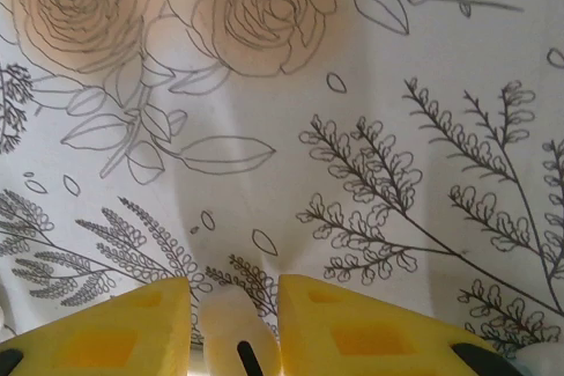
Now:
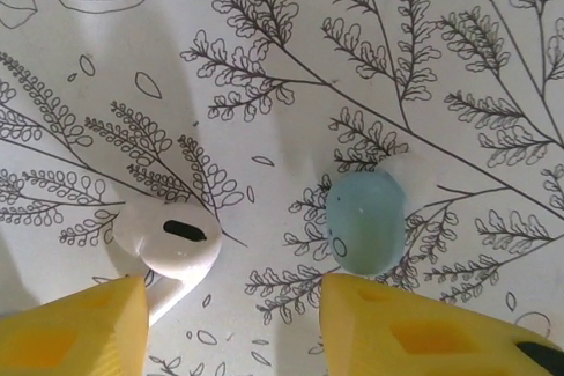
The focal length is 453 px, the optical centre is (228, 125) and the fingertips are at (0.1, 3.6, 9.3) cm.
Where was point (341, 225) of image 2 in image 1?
out of view
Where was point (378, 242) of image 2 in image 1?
out of view
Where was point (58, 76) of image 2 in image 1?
[182, 228]
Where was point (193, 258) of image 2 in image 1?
out of view
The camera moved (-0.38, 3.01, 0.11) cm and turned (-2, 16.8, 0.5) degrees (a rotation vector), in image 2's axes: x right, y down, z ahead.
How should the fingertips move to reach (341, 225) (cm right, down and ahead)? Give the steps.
Same point in image 1: out of view, so can't triangulate
Depth: about 8.9 cm
Right of the camera = (x - centre x) * depth / focal length = (341 - 228) * 8.9 / 453 = 2.2 cm
Down from the camera = (y - centre y) * depth / focal length = (225 - 125) * 8.9 / 453 = 2.0 cm
Offset = (right, down, depth) - fingertips = (2.2, 2.0, 8.9) - (0.1, 3.6, 9.3) = (2.1, -1.6, -0.4) cm
Between the fingers? maybe
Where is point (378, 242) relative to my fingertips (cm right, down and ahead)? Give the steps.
Same point in image 1: out of view, so can't triangulate
Depth: about 8.7 cm
Right of the camera = (x - centre x) * depth / focal length = (378 - 228) * 8.7 / 453 = 2.9 cm
Down from the camera = (y - centre y) * depth / focal length = (242 - 125) * 8.7 / 453 = 2.2 cm
Offset = (right, down, depth) - fingertips = (2.9, 2.2, 8.7) - (0.1, 3.6, 9.3) = (2.8, -1.4, -0.6) cm
Between the fingers? maybe
